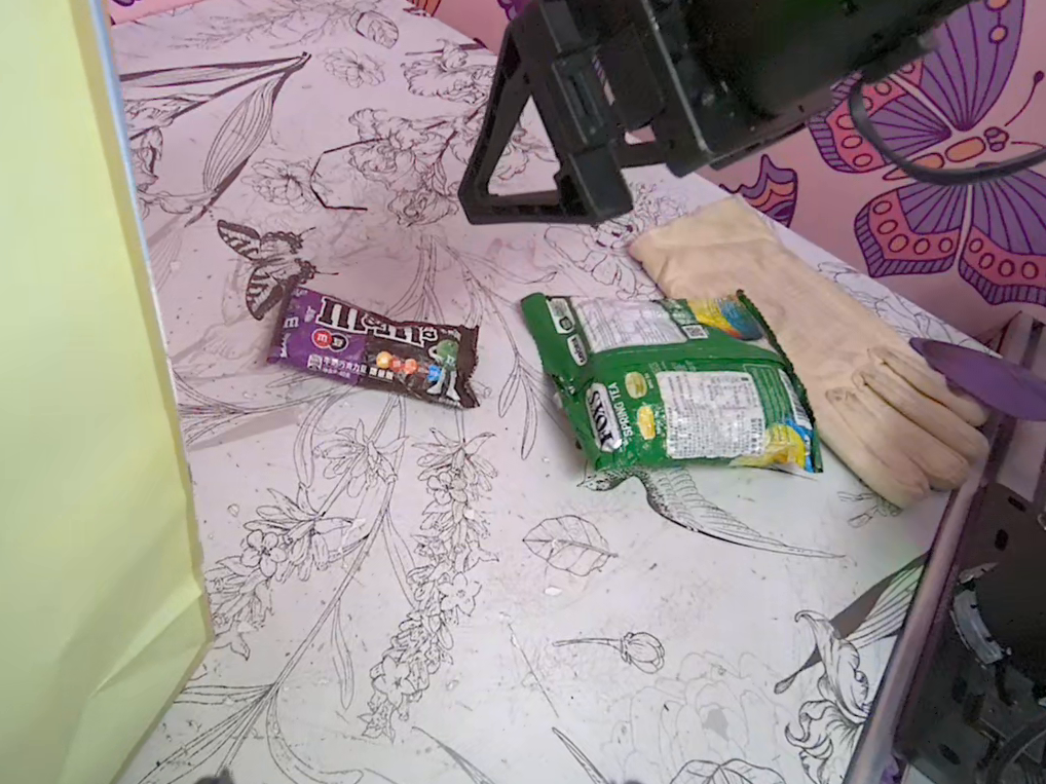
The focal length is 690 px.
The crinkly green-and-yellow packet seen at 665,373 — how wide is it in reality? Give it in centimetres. Around 14.4cm
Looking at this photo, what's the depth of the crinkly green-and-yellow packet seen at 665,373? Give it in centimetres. Around 39.8cm
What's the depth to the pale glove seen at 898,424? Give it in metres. Around 0.442m
